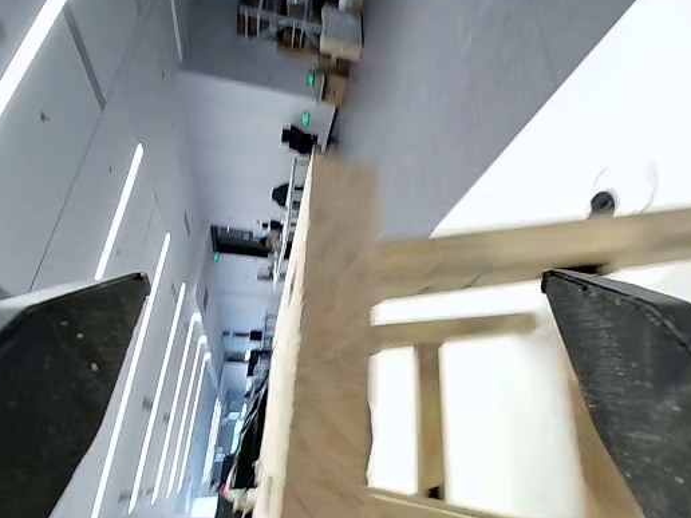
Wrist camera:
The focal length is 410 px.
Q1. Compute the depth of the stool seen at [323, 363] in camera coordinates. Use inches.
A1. Around 3.1 inches.

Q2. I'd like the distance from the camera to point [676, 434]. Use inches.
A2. Around 2.4 inches.

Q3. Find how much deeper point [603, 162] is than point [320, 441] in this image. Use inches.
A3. Around 9.2 inches.

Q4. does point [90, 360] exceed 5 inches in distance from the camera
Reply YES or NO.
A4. NO.

